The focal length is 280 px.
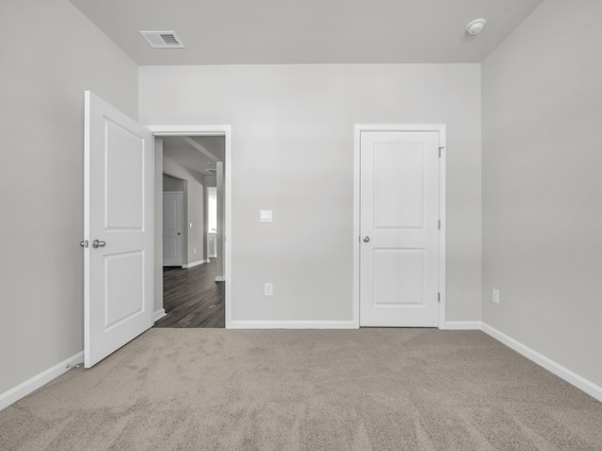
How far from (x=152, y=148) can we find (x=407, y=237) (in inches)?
107

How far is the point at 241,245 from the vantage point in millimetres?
2824

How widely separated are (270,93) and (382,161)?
4.35 ft

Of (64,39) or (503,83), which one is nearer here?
(64,39)

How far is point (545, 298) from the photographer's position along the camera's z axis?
77.9 inches

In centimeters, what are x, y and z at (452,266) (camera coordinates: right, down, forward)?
(151, 41, 272)

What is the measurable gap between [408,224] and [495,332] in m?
1.24

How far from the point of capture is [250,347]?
2.36 metres

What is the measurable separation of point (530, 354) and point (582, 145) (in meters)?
1.54

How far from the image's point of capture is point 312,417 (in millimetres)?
1466

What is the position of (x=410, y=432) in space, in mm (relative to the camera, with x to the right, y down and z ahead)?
(540, 1018, 1351)

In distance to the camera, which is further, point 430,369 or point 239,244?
point 239,244

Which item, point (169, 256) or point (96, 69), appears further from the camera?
point (169, 256)

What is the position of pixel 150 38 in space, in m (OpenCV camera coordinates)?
(-1.30, -1.62, 2.45)

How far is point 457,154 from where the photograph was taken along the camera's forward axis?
2.73 m

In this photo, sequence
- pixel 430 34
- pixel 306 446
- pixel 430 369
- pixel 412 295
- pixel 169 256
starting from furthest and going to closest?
pixel 169 256 > pixel 412 295 > pixel 430 34 > pixel 430 369 > pixel 306 446

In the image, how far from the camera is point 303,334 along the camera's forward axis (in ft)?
8.59

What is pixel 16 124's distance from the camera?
1.71 meters

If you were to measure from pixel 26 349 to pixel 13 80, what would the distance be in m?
1.62

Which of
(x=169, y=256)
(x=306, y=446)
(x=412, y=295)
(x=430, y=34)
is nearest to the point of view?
(x=306, y=446)

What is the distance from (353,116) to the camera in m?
2.78

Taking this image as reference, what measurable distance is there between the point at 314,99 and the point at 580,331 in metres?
2.76

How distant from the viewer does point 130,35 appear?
7.93 ft
